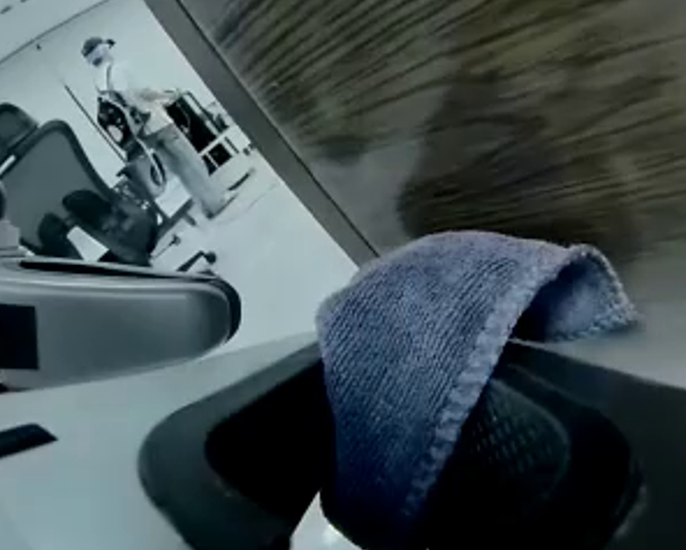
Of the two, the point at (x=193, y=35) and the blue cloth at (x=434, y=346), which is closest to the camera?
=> The blue cloth at (x=434, y=346)
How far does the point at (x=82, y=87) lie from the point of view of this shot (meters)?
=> Approx. 2.971 meters
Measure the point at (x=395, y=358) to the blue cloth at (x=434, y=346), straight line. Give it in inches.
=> Approx. 0.3 inches
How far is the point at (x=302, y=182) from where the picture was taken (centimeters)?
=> Approx. 12.8 centimeters
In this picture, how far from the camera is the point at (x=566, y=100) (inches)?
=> Approx. 2.3 inches
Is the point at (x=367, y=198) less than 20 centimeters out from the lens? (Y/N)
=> Y
